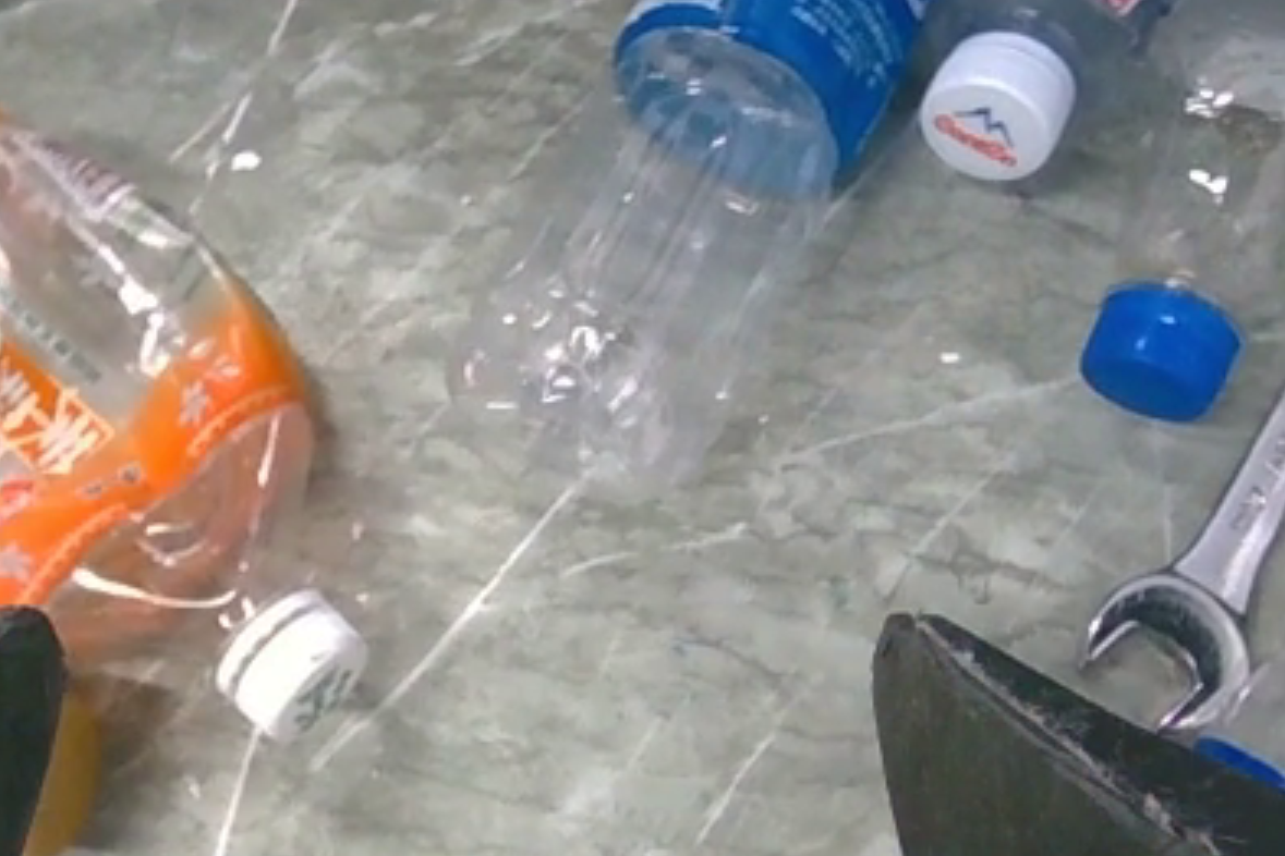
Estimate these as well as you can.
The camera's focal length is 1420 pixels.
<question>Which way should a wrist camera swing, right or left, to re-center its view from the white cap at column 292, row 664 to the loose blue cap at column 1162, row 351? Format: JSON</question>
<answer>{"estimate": "right"}</answer>
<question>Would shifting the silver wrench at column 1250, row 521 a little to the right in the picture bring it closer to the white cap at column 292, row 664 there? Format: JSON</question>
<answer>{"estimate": "no"}</answer>
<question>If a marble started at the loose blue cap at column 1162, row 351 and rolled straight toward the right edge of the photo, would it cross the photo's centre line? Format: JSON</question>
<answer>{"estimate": "no"}</answer>
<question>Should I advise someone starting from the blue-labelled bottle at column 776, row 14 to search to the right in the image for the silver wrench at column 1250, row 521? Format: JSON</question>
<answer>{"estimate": "yes"}</answer>
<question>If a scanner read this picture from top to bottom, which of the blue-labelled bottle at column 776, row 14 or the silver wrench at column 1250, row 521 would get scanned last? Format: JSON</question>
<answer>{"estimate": "the silver wrench"}</answer>
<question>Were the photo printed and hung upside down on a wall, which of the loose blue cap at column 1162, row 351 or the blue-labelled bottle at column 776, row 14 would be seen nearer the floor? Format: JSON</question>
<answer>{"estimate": "the blue-labelled bottle"}</answer>
